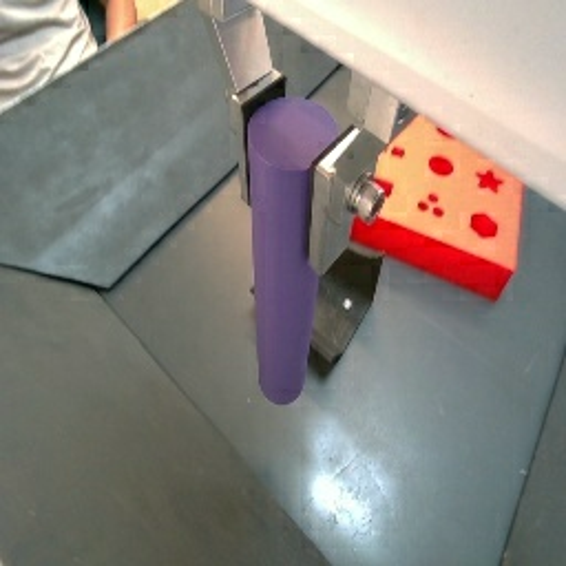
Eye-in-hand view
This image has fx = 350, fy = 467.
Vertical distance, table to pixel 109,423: 78mm.
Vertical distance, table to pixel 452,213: 49mm.
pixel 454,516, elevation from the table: 0mm.
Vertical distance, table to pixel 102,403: 74mm.
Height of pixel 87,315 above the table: 37mm.
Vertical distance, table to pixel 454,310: 0mm.
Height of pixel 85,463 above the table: 103mm.
